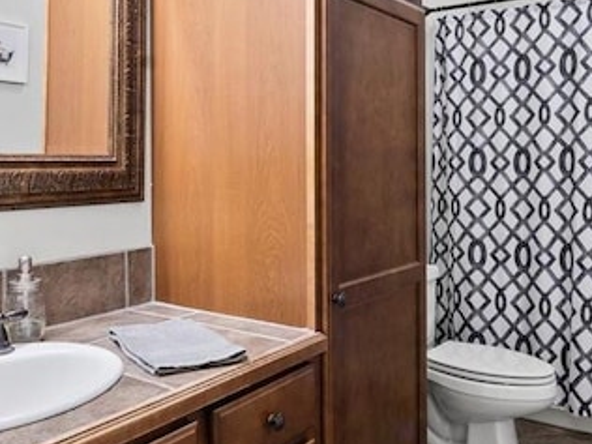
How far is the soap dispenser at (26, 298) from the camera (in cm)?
138.1
